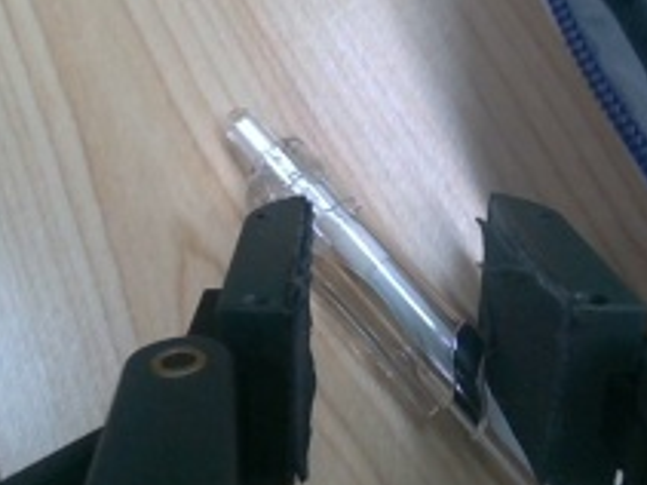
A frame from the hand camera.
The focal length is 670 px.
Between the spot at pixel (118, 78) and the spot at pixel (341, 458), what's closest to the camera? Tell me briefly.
The spot at pixel (341, 458).
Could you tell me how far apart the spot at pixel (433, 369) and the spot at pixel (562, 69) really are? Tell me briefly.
Roughly 6.3 cm in a straight line.
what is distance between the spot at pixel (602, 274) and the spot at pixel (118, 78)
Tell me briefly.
Best guess: 9.8 cm.
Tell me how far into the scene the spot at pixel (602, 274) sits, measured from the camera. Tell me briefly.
Roughly 7.4 cm from the viewpoint.
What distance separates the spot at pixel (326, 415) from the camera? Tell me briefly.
Estimated at 11.0 cm.
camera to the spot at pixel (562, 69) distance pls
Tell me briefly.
Looks like 12.6 cm.
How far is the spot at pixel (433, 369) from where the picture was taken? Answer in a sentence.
It's 11.1 cm away.
